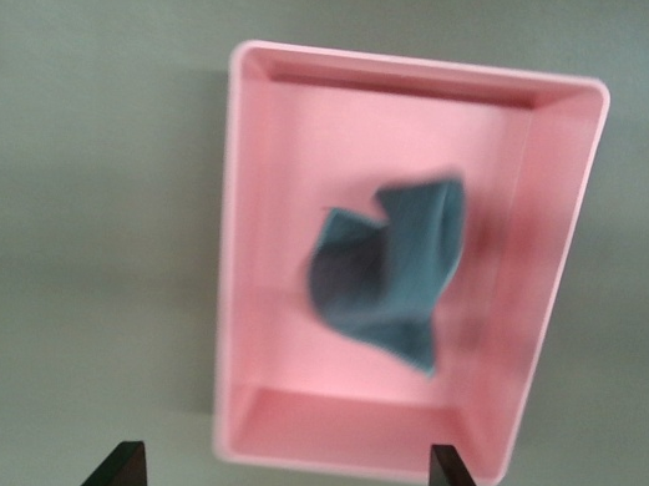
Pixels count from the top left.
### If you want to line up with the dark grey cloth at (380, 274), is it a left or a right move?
Right, as far as I can tell.

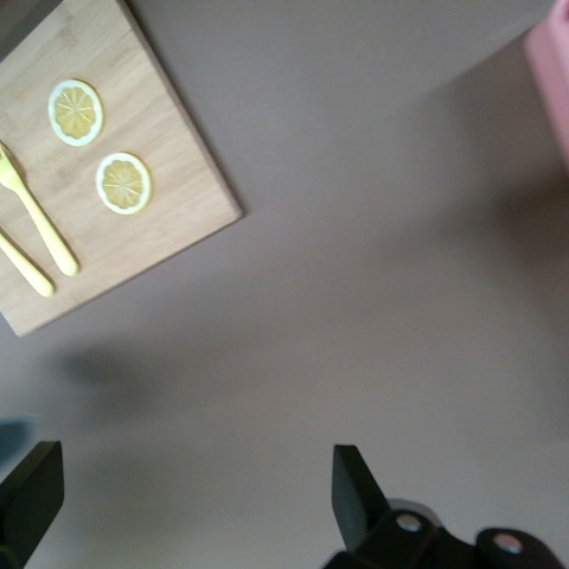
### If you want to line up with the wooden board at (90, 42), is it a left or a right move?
Left, as far as I can tell.

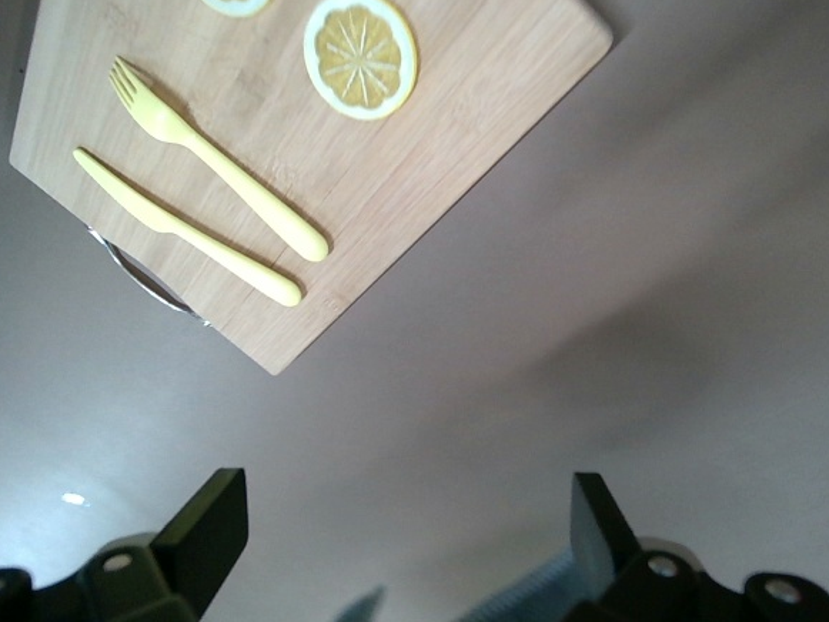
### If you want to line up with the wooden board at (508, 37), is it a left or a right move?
Right, as far as I can tell.

